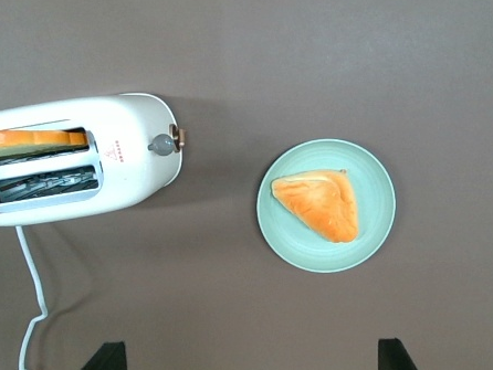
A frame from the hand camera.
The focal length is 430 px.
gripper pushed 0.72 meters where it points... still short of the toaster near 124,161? no
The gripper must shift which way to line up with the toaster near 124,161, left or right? left
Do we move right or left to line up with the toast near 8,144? left
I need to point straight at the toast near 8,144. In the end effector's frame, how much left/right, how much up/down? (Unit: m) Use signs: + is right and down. (-0.245, -0.065)
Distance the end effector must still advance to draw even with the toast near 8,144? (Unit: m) 0.243
